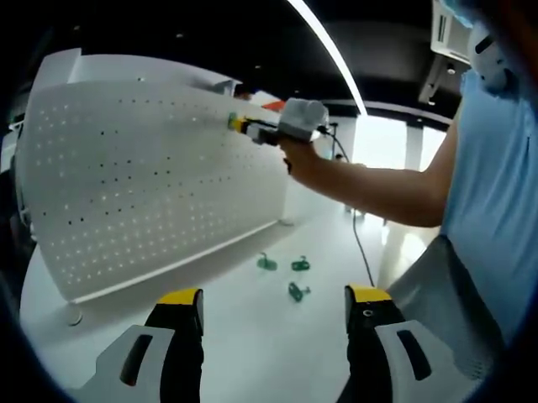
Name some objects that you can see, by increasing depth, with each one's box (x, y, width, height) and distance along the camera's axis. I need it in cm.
green plastic hook: [288, 282, 23, 20], 29.8 cm
green plastic hook: [257, 253, 20, 18], 38.9 cm
green plastic hook: [292, 255, 18, 16], 38.9 cm

